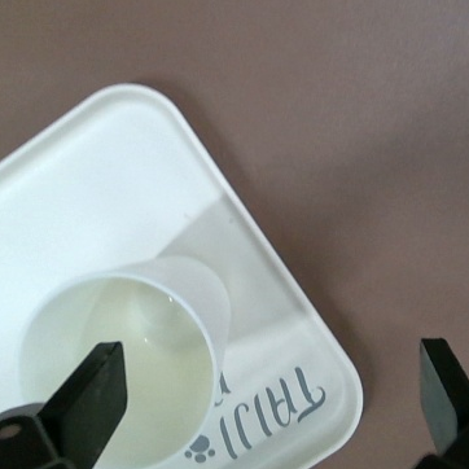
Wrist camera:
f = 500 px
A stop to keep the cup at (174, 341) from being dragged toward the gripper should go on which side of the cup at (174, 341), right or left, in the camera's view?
right
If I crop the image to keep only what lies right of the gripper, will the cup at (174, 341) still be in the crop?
no
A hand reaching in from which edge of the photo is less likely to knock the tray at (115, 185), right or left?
right
